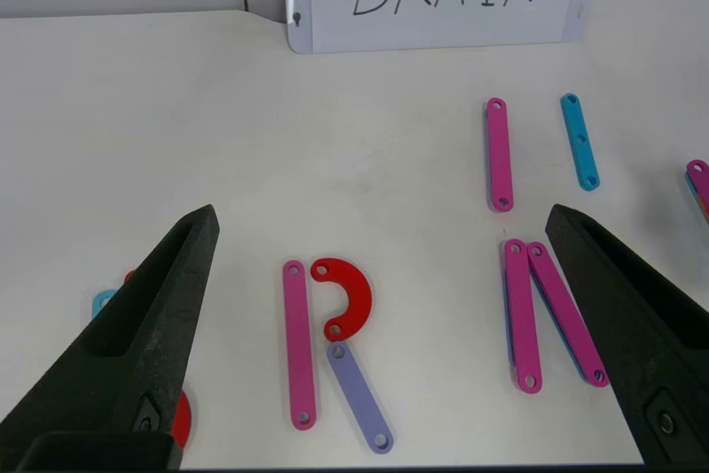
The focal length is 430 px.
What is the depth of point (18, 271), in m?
0.332
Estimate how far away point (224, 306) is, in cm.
34.1
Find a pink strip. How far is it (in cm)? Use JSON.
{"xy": [299, 344], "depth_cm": 33.0}
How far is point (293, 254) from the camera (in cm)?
36.5
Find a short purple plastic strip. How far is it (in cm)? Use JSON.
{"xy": [343, 364], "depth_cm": 32.9}
